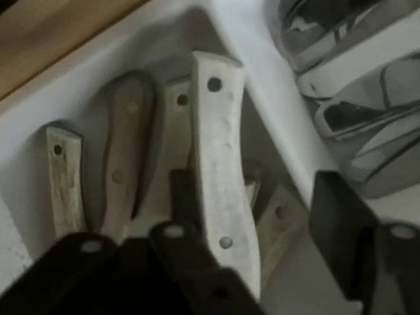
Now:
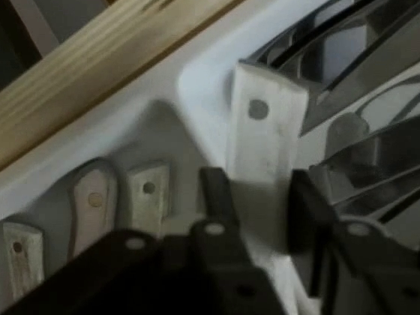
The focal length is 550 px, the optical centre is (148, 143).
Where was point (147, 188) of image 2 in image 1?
[181, 100]
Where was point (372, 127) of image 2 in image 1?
[411, 46]
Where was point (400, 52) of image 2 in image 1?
out of view
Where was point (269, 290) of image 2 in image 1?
on the gripper
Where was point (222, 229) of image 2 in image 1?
on the gripper
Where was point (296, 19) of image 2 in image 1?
out of view
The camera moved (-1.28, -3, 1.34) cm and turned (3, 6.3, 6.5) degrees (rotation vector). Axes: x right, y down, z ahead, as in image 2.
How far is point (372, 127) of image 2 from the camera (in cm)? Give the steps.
In image 1: (411, 46)
Lens distortion: small
With the camera's turn undone = (411, 46) rotated by (-3, -6.3, -6.5) degrees = (328, 55)
Disparity in y = 55 - 127 = -72 px
Pixels from centre = 55 - 143 = -88 px
Depth = (focal length * move down - pixels from centre * move ahead) / disparity = (550 * (-3) - (-88) * 1.34) / (-72) = (-1650 - (-117.92)) / (-72) = -1532.08 / (-72) = 21.3 cm
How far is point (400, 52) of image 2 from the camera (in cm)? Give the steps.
In image 1: out of view, so can't triangulate
Depth: about 20.9 cm
